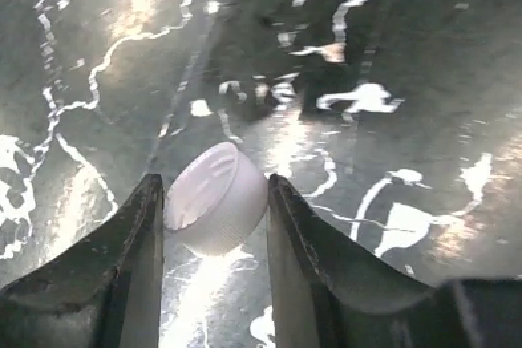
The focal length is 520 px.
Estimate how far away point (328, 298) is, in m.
0.063
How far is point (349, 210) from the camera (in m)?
0.179
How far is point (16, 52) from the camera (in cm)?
19.2
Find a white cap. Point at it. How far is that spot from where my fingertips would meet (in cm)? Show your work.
Where the fingertips would meet: at (218, 182), depth ~ 14.9 cm
White cap: at (217, 198), depth ~ 13.2 cm
Ahead = object depth - fingertip depth = 13.2 - 14.9 = -1.7 cm
Right of the fingertips ~ 0.0 cm
Down from the fingertips ~ 0.2 cm
Distance = sqrt(ahead**2 + right**2 + down**2) = sqrt((-1.7)**2 + 0.0**2 + 0.2**2) = 1.7 cm
